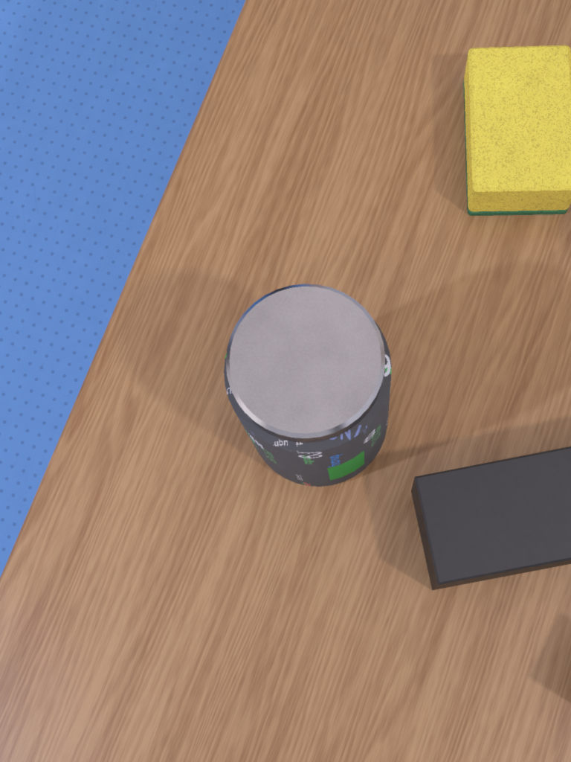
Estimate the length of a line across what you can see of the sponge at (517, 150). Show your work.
Real span ≈ 10.0 cm
Edges: (517, 47), (517, 214)
Span in pixels = 214 - 47 = 167 px
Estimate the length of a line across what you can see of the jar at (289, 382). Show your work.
Real span ≈ 8.1 cm
Edges: (224, 378), (390, 390)
Span in pixels = √((390 - 224)² + (390 - 378)²) = 166 px
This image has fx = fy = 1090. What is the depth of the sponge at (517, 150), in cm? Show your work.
Distance = focal length × real span / span in pixels = 1090 × 10.0 / 167 = 65.3 cm
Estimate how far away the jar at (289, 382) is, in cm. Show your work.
Distance = focal length × real span / span in pixels = 1090 × 8.1 / 166 = 53.2 cm
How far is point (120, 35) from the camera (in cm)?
170.4
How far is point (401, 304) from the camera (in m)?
0.666
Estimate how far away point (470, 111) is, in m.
0.651
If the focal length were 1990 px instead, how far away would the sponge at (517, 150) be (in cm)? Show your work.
Distance = focal length × real span / span in pixels = 1990 × 10.0 / 167 = 119.2 cm
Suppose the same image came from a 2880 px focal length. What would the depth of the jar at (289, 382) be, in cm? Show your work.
Distance = focal length × real span / span in pixels = 2880 × 8.1 / 166 = 140.5 cm
